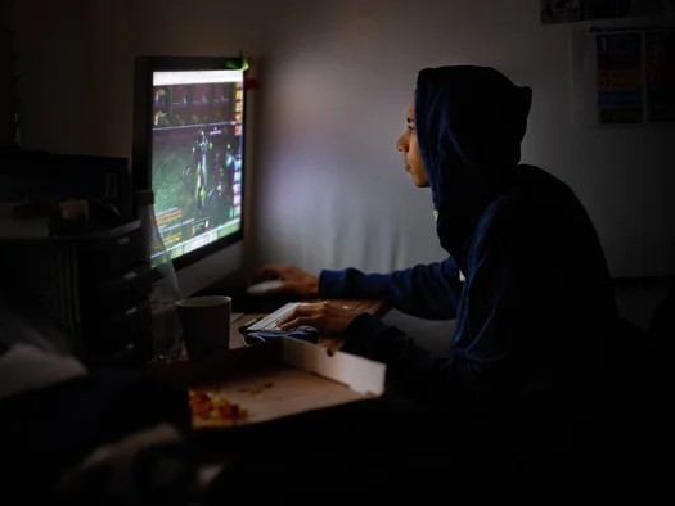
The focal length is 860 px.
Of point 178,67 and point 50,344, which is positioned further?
point 178,67

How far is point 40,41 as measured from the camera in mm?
1999

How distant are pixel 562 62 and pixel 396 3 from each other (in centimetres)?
48

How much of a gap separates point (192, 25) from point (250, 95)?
9.8 inches

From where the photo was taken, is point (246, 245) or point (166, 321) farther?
point (246, 245)

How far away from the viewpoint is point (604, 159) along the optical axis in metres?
2.36

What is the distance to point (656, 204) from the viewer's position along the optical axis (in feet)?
7.81

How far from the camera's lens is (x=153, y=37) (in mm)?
2364

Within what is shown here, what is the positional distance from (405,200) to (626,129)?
25.1 inches

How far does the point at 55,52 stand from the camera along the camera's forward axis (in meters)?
2.10

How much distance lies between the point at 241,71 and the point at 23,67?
0.54 metres

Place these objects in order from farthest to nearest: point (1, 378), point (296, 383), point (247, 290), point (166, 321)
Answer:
point (247, 290)
point (166, 321)
point (296, 383)
point (1, 378)

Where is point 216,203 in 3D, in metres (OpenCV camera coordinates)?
(-0.30, -0.12, 2.13)

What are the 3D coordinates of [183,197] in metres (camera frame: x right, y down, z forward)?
(-0.34, -0.12, 1.87)

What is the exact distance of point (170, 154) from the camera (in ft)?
5.75

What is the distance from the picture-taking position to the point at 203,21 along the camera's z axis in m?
2.38

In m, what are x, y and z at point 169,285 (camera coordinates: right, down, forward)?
(-0.33, 0.06, 1.69)

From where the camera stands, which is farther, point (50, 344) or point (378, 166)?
point (378, 166)

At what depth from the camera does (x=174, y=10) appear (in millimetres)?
2364

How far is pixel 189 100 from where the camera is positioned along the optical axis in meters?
1.84

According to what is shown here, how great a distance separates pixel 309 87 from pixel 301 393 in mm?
1307

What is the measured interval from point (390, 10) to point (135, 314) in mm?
1341

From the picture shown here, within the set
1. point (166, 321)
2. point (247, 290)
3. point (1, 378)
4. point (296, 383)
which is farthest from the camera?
point (247, 290)
